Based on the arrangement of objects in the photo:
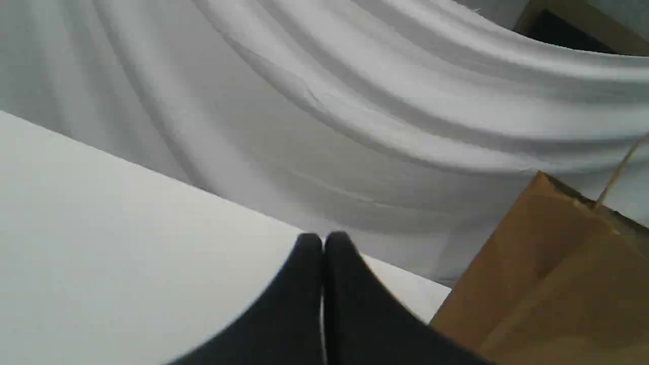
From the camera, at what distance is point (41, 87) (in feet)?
3.300

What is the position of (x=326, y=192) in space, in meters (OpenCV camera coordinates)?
(0.020, 0.102, 1.275)

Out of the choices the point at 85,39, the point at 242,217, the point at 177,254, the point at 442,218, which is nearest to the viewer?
the point at 177,254

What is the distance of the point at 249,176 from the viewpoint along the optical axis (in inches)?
48.82

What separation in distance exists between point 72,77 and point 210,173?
0.383 m

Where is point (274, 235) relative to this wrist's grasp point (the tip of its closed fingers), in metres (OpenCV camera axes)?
(-0.066, 0.084, 0.532)

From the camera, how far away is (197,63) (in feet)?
3.656

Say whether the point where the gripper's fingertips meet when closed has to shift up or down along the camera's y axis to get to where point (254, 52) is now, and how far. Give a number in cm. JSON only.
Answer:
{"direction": "up", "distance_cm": 27.6}

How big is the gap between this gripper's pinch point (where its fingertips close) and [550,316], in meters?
0.257

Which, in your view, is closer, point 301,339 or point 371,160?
point 301,339

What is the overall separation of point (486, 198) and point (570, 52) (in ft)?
1.410

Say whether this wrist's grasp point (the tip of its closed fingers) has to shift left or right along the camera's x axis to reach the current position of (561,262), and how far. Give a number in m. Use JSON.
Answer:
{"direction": "right", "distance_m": 0.156}

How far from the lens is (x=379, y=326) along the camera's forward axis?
7.3cm

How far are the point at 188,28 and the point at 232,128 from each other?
26.5cm

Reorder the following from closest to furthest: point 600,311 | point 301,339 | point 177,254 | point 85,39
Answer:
point 301,339 → point 600,311 → point 177,254 → point 85,39

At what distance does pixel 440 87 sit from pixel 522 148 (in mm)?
281

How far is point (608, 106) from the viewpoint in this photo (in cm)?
118.4

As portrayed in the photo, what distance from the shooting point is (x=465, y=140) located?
3.954 ft

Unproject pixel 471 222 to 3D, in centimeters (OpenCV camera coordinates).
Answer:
(44.1, 19.4, 132.9)

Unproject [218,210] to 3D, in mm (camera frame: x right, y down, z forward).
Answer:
(-141, 76, 643)

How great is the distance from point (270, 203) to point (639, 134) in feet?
3.251

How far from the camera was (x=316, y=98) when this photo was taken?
44.70 inches

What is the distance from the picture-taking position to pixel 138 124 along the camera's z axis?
3.719 ft

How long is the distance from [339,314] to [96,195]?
51.9 cm

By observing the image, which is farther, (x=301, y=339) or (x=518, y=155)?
(x=518, y=155)

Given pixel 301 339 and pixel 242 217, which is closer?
pixel 301 339

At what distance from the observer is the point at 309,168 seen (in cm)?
123.7
